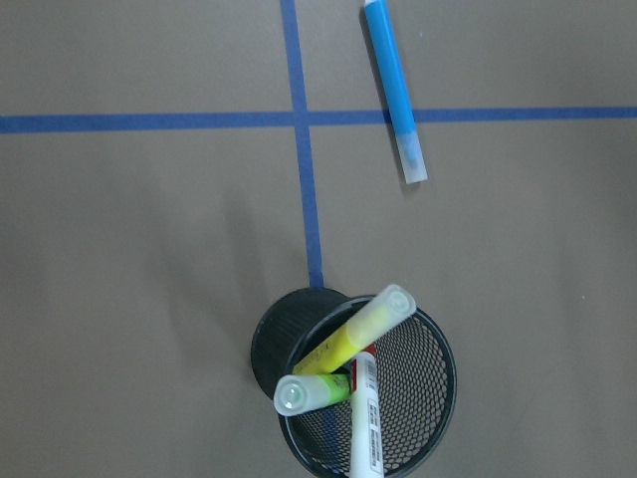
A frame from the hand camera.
the point at [318, 49] camera depth (centimeters): 31.2
nearer to lens (the point at [20, 30] / the point at [575, 68]): point at [20, 30]
the point at [285, 381] vs the point at [260, 143] nearer: point at [285, 381]
the point at [442, 205] depth (centimeters): 33.9
depth reading for the point at [55, 116] (centimeters): 26.4
